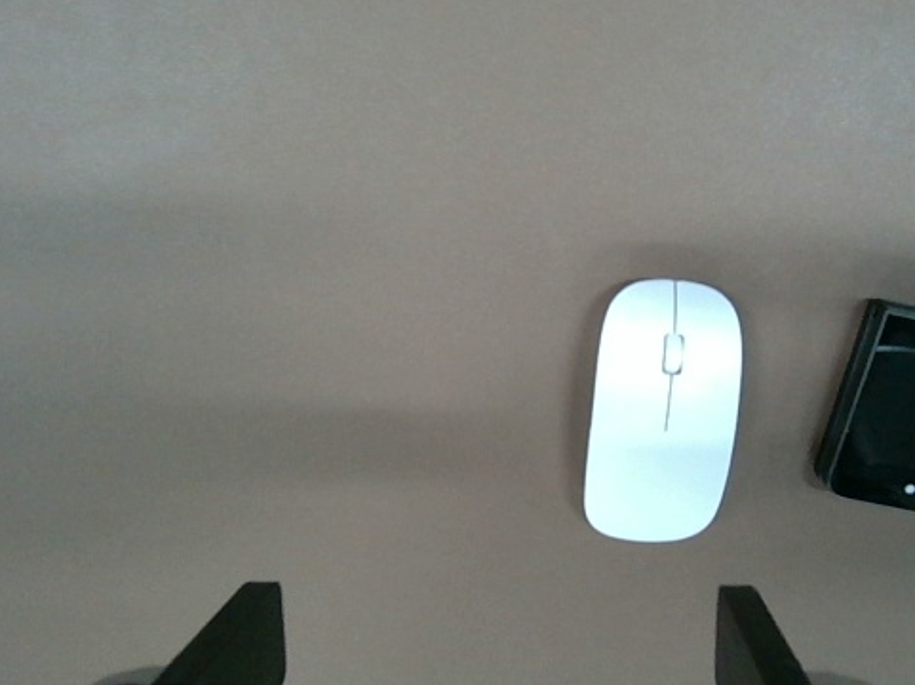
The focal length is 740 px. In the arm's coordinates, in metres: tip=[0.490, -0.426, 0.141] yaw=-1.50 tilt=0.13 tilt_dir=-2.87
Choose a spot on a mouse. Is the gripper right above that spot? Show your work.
Mouse: at (668, 366)
Going straight down, the gripper lands at: (511, 421)
Error right in the image ≈ 0.060 m
Error up in the image ≈ 0.028 m
Image right, in the arm's axes = (cos(yaw), sin(yaw)) = (cos(-1.50), sin(-1.50)) = (0.071, -0.997)
Image up, in the arm's axes = (-sin(yaw), cos(yaw)) = (0.997, 0.071)
Move = error right × image right + error up × image up = 0.060 × (0.071, -0.997) + 0.028 × (0.997, 0.071) = (0.032, -0.058) m
Goal = tip + move = (0.490, -0.426) + (0.032, -0.058) = (0.522, -0.484) m
Distance to move = √(0.032² + (-0.058)²) = 0.066 m
Lined up (within 0.02 m)? 0.066 ≥ 0.02, so no
